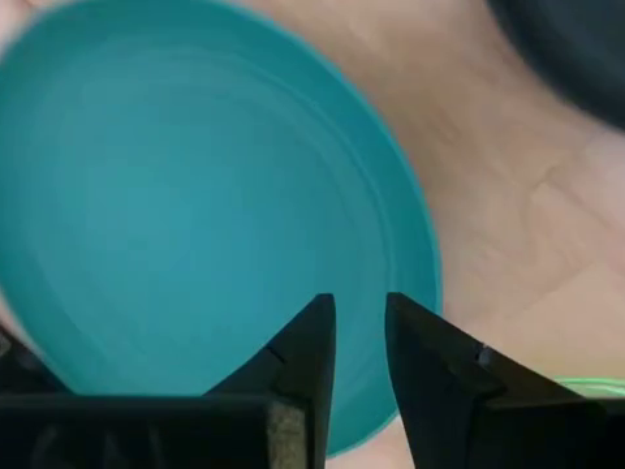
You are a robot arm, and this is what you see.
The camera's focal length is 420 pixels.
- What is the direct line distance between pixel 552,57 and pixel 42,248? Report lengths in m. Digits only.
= 0.279
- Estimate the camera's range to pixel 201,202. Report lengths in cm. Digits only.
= 22.2
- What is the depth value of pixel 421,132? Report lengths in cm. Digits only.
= 18.1
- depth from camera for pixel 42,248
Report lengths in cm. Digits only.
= 25.1
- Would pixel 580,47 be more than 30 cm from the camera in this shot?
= no
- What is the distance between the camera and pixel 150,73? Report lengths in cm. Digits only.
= 19.3
